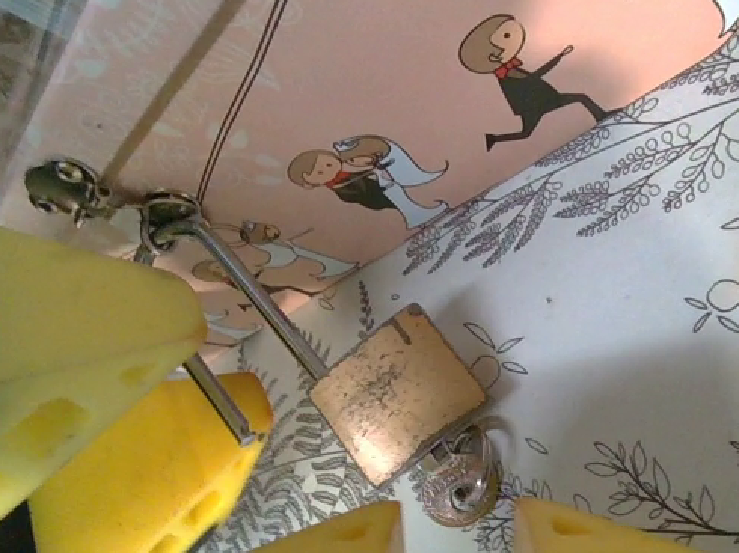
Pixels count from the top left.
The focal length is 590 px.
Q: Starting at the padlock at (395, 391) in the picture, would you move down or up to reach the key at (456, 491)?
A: down
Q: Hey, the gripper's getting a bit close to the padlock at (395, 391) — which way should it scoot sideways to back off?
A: right
